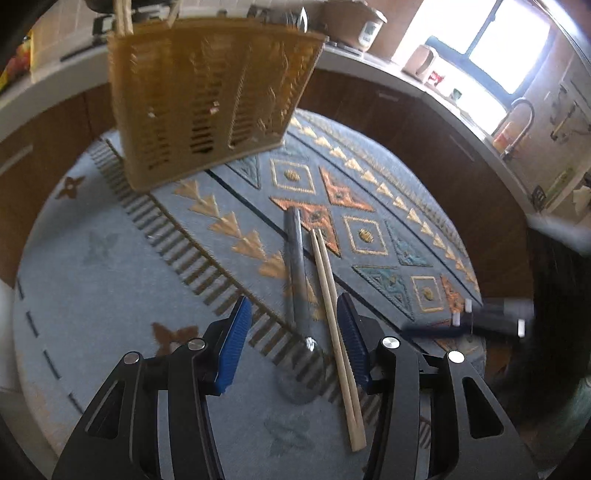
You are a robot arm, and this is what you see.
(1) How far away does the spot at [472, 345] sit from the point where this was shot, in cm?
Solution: 21.0 cm
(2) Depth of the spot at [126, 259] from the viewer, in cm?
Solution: 14.1 cm
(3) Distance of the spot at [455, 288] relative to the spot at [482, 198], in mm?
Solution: 720 mm
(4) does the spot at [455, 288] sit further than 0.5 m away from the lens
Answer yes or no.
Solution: no
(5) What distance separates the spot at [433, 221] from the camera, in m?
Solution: 0.299 m
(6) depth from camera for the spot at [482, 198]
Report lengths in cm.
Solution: 66.7 cm
